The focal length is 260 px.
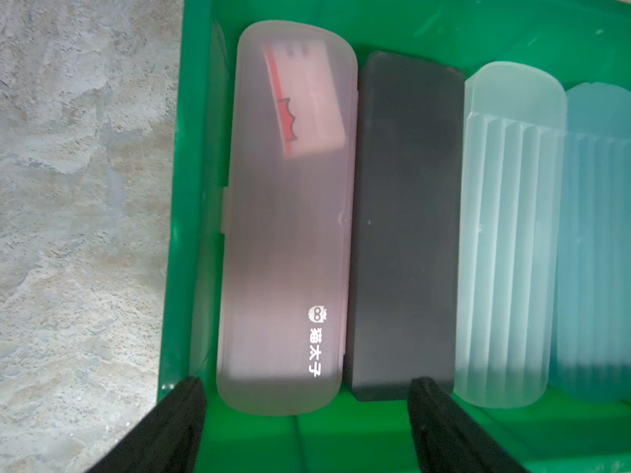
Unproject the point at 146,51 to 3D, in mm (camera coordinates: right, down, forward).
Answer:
(-106, -108, 163)

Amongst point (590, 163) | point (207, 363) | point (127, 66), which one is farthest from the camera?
point (590, 163)

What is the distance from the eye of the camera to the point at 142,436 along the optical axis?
0.07 m

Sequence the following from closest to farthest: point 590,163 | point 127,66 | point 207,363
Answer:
point 207,363 < point 127,66 < point 590,163

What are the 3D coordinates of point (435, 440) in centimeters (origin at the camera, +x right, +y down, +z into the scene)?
(3.5, 5.6, 7.8)

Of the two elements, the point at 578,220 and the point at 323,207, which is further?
the point at 578,220

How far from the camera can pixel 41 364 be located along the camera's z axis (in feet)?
0.48

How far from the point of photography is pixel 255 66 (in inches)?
5.88

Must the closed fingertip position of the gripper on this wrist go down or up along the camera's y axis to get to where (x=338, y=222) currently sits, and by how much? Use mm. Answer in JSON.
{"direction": "up", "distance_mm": 59}

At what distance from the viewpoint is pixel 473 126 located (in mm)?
176

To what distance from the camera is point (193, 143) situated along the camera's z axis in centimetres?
10.7

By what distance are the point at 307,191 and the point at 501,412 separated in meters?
0.18

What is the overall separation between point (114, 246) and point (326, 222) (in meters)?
0.13

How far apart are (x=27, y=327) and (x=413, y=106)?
10.10 inches

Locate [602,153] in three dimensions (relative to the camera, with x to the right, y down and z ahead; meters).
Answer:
(0.194, -0.053, 0.184)

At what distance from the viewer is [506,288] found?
0.18m

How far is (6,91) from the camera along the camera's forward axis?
0.483 feet

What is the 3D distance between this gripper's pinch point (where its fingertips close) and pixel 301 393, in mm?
64

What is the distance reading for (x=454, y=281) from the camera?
16.7 cm

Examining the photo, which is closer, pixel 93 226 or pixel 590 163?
pixel 93 226

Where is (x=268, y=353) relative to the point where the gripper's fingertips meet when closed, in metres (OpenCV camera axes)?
(-0.024, 0.011, 0.053)

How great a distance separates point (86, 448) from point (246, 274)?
5.30 inches

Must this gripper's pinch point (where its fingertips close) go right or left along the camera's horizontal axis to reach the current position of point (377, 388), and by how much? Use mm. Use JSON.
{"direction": "right", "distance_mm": 39}

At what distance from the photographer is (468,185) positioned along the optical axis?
0.18 metres

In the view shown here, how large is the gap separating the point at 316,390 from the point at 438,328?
8.1 cm

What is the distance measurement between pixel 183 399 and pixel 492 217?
7.66 inches
